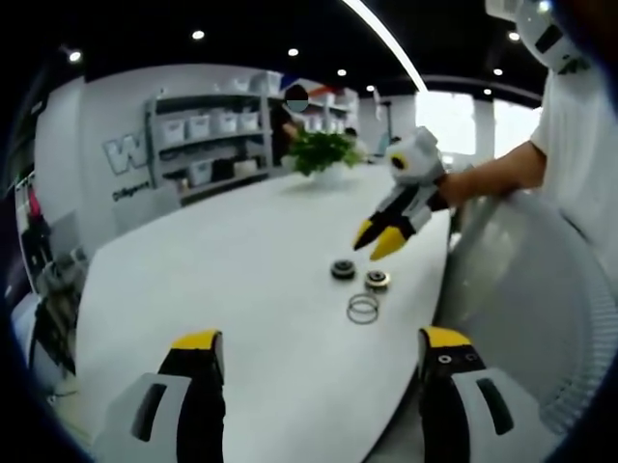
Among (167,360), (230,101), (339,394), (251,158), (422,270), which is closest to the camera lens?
(167,360)

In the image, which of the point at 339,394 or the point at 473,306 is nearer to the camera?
the point at 339,394

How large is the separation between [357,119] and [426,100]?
6.218 ft

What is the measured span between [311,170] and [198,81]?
8.520 ft

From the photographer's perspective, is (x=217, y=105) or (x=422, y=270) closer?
(x=422, y=270)

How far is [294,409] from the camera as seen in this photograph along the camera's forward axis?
0.498 ft

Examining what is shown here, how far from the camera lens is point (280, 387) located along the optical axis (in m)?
0.177

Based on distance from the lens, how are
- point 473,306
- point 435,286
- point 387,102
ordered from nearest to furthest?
1. point 473,306
2. point 435,286
3. point 387,102

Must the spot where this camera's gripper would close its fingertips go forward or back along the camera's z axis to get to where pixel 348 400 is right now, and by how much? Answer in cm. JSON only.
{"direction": "forward", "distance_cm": 4.2}

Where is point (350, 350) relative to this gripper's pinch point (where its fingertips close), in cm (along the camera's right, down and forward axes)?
(3.7, 7.7, 10.2)

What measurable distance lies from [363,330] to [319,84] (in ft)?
15.169

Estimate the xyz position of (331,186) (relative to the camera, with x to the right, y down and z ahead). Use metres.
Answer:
(0.078, -0.253, 1.006)

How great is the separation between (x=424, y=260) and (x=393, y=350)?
0.222m

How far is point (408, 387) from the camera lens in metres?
0.165

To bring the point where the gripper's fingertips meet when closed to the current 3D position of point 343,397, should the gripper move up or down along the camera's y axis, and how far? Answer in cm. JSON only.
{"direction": "down", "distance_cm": 10.5}

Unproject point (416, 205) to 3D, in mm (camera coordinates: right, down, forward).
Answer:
(130, -41, 243)

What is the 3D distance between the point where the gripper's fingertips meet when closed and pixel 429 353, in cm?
6.4

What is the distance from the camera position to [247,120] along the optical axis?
212.1cm

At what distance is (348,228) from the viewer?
1.764ft

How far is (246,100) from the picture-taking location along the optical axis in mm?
2155

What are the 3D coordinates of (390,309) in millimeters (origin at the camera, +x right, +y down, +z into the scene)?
(107, 104, 271)

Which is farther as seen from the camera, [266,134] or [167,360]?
[266,134]

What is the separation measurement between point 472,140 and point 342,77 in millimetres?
3434

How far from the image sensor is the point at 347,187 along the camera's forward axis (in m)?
0.981

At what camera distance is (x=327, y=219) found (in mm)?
606

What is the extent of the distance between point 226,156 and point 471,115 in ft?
17.276

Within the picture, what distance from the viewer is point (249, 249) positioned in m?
0.471
